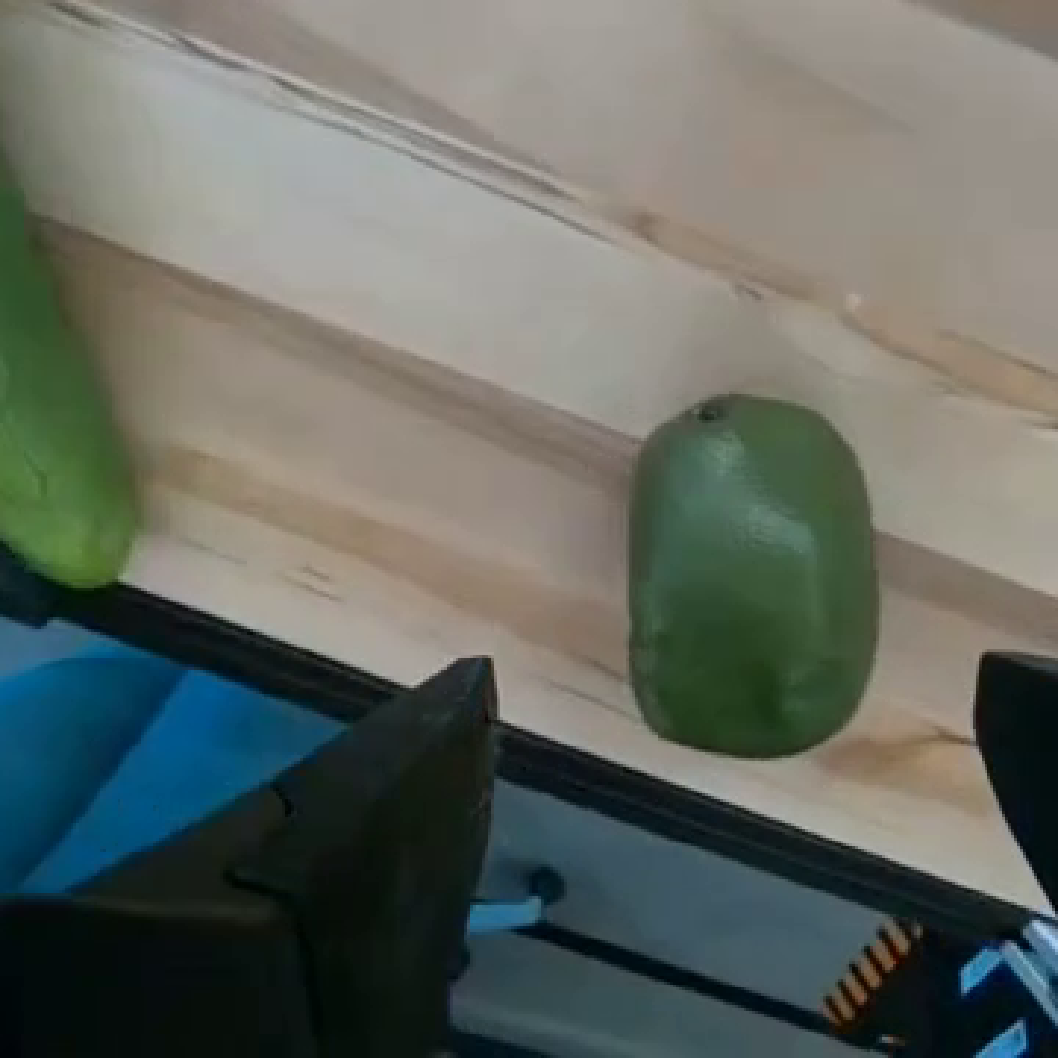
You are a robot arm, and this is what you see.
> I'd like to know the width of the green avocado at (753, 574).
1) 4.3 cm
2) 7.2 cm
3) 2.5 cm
1) 4.3 cm
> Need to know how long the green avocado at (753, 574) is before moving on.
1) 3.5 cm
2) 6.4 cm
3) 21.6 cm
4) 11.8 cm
2) 6.4 cm
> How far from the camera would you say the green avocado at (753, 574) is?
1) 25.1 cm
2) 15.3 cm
2) 15.3 cm
